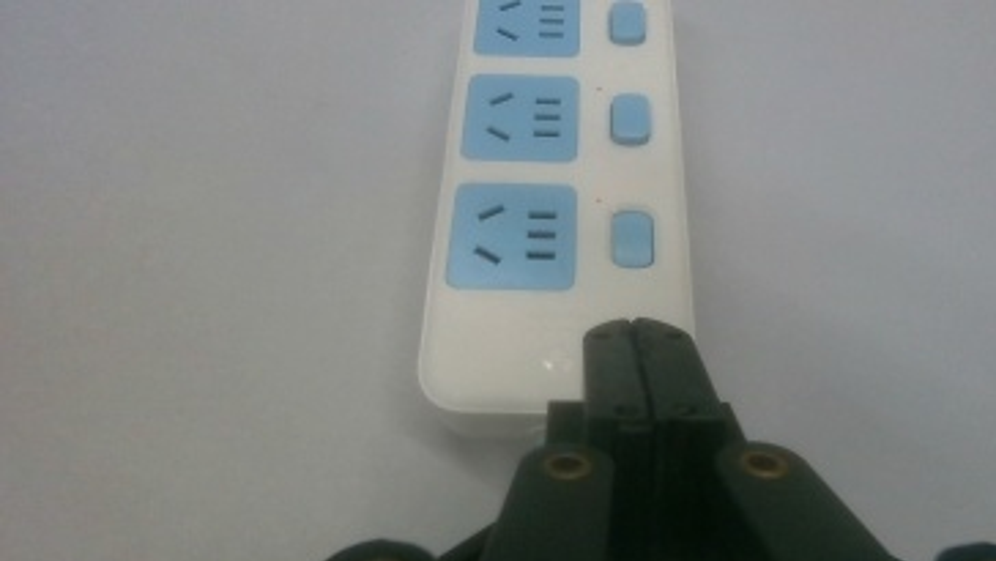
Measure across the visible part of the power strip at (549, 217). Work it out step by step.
True span ≈ 7.0 cm
Opposite edges: (436, 217), (685, 217)
Span in pixels = 685 − 436 = 249 px
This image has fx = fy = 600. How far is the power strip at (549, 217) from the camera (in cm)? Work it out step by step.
Depth = focal length × true span / span in pixels = 600 × 7.0 / 249 = 16.9 cm
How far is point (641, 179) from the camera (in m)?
0.17
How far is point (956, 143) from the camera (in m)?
0.22
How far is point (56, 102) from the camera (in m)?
0.21
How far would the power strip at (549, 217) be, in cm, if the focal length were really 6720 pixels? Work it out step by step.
Depth = focal length × true span / span in pixels = 6720 × 7.0 / 249 = 188.9 cm
